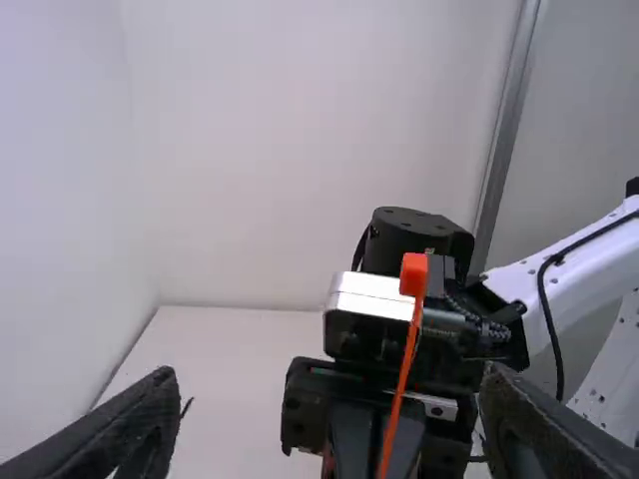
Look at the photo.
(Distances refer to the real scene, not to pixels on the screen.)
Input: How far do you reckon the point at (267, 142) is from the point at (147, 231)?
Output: ~366 mm
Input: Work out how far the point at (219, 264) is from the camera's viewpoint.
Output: ~981 mm
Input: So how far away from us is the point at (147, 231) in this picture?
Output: ~939 mm
